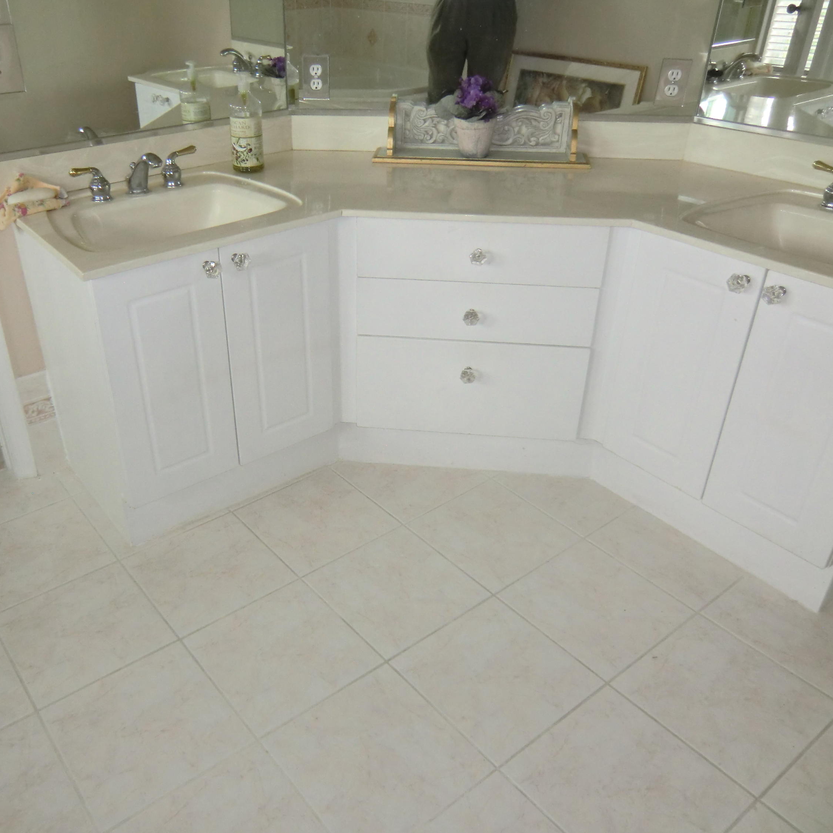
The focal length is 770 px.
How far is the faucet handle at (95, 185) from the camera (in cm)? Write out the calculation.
Edge pixels: (79, 167), (108, 200)
Actual size: about 11.4 cm
Apparent size = sqrt((108 - 79)^2 + (200 - 167)^2) = 44 px
Depth = focal length * actual size / apparent size = 770 * 11.4 / 44 = 199.5 cm
